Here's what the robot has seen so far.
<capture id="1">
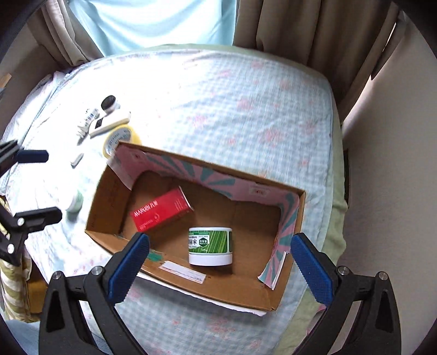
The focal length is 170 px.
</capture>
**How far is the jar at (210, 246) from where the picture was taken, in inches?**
8.8

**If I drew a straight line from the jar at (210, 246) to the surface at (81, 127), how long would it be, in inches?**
20.2

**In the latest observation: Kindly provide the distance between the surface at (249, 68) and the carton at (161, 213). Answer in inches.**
19.3

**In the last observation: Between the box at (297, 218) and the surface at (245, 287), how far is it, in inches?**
4.9

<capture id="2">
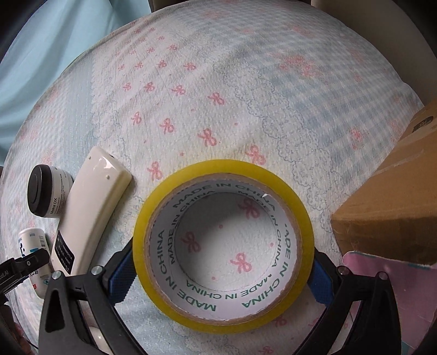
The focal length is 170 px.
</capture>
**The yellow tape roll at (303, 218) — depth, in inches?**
2.9

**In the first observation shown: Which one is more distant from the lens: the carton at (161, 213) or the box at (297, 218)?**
carton

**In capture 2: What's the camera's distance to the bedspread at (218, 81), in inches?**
5.3

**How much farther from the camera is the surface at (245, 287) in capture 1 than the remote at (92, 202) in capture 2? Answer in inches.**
4.1

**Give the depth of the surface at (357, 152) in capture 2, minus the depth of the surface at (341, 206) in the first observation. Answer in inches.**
-7.7

